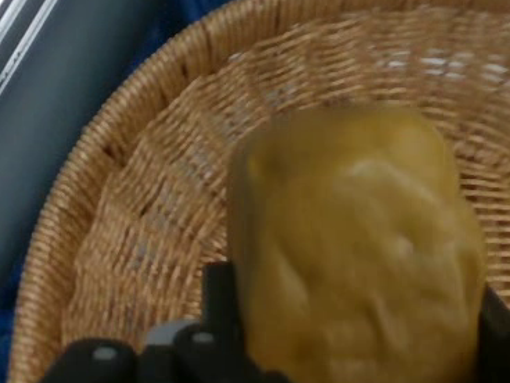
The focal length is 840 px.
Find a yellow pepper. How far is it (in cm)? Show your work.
Pixel: (355, 237)
Opposite edges: (236, 270), (484, 270)
Span in the image = 484 − 236 = 248 px
True span ≈ 4.4 cm
Depth = focal length × true span ÷ span in the image = 840 × 4.4 ÷ 248 = 14.9 cm
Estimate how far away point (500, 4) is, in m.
0.311
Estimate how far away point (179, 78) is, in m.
0.311
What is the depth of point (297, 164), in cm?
15.1
